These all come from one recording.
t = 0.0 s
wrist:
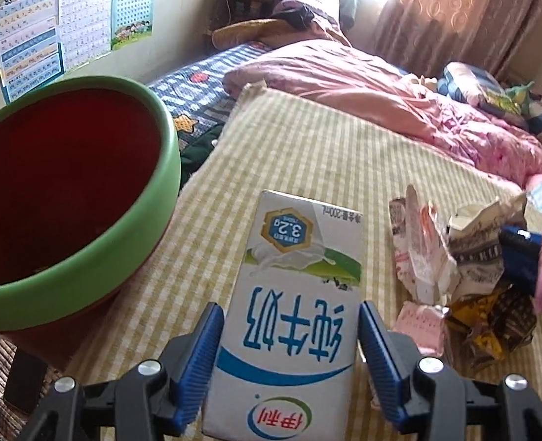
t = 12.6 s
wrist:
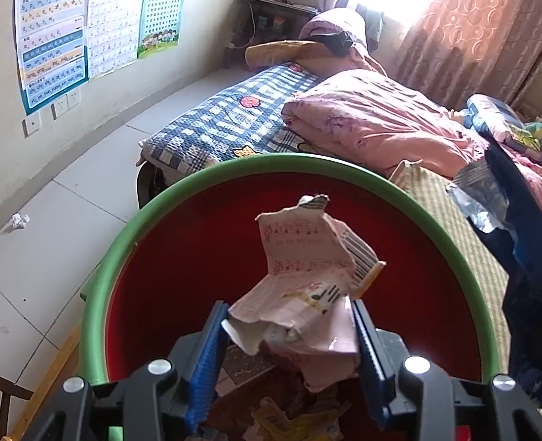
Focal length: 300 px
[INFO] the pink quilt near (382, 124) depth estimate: 88.1cm
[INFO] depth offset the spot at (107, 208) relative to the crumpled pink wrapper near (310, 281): 107.9cm
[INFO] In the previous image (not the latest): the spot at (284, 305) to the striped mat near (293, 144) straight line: 21.9cm
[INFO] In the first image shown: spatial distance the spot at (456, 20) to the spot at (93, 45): 259.8cm
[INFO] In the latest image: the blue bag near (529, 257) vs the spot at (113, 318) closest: The blue bag near (529, 257)
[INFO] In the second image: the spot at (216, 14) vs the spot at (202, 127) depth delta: 100.6cm
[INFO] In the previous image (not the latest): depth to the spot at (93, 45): 128.1cm
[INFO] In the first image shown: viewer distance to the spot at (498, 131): 97.7cm
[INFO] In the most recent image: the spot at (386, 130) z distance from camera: 86.2cm
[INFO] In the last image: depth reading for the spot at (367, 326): 9.4cm
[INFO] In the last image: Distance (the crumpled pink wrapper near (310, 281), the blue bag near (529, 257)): 8.5cm
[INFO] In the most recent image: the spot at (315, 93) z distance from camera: 93.3cm
